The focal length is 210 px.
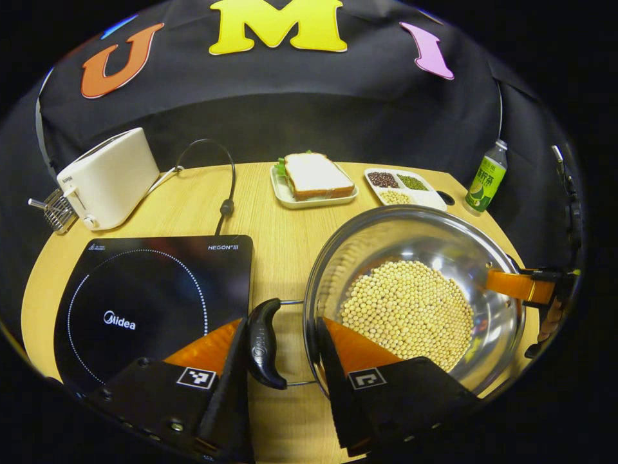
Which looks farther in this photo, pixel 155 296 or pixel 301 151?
pixel 301 151

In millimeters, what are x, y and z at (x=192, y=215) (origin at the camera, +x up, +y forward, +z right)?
(31, 290, -185)

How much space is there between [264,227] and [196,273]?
0.437 ft

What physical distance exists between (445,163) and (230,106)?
640mm

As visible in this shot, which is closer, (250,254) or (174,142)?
(250,254)

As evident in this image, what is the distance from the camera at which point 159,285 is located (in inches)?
5.83

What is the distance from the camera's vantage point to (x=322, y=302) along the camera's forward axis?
0.17 meters

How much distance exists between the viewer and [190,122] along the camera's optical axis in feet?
1.25

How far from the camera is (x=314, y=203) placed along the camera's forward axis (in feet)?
1.03

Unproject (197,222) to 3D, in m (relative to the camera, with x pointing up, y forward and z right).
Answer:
(0.017, 0.279, -0.167)

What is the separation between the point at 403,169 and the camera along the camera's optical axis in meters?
0.44

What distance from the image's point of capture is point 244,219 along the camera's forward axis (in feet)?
0.95

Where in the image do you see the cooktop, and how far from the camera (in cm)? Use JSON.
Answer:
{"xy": [148, 303], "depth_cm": 13.2}

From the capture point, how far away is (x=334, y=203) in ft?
1.06

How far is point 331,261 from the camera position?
16.9 cm

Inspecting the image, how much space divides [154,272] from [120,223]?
0.21 m

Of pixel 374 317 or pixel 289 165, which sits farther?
pixel 289 165

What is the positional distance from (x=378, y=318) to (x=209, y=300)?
16.0 centimetres
